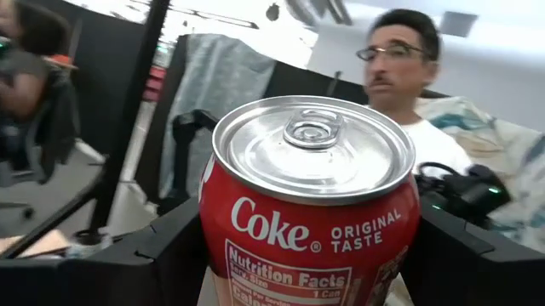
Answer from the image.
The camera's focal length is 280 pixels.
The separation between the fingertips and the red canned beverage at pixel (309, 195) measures 4.7 centimeters.
